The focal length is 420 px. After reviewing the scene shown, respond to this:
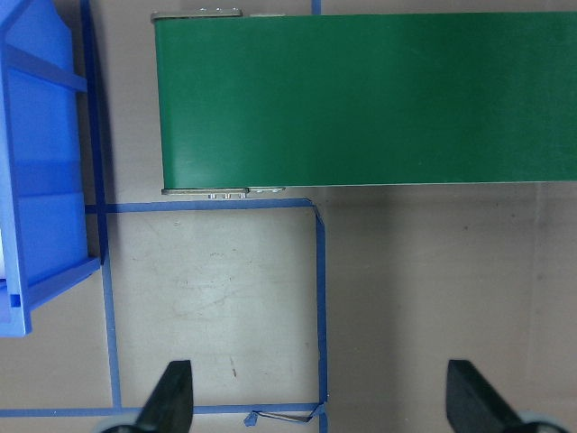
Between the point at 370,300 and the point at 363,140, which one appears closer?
the point at 363,140

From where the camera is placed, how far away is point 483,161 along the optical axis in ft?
1.261

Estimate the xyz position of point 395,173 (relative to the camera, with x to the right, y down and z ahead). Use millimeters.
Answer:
(96, -41, 385)

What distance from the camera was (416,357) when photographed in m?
0.482

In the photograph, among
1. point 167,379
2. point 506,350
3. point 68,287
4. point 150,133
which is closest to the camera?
point 167,379

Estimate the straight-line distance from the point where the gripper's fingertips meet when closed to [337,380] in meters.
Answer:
0.352

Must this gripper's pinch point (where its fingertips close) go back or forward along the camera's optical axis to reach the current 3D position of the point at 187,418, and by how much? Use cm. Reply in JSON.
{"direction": "back", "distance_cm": 2.0}

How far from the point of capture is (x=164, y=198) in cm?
45.8

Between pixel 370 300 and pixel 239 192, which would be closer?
pixel 239 192

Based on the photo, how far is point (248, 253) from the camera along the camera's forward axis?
466mm

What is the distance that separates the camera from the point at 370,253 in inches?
18.36

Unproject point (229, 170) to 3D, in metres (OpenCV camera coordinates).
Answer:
(-0.056, -0.044, 0.385)

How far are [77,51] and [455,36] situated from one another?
37.7 centimetres

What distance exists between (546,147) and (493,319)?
203 millimetres

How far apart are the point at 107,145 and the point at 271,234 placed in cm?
20.2

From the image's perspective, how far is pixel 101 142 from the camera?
0.450 m

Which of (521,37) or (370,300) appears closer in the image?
(521,37)

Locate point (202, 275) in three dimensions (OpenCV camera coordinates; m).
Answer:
(-0.099, 0.064, 0.469)

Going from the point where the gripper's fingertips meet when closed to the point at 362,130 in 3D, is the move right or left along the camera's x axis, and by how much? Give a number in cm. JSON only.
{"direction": "right", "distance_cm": 5.3}

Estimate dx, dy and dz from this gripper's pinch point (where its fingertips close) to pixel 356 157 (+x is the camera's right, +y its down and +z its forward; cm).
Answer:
(4.8, -11.3, 22.3)

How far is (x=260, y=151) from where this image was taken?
38.3 cm

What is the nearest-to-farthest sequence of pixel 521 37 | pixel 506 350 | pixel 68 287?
pixel 521 37 → pixel 68 287 → pixel 506 350

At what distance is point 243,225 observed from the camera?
0.462m

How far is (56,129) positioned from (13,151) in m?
0.074

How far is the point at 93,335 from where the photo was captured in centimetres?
47.8

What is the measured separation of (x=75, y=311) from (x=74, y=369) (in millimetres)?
70

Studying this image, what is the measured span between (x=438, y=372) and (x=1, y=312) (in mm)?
445
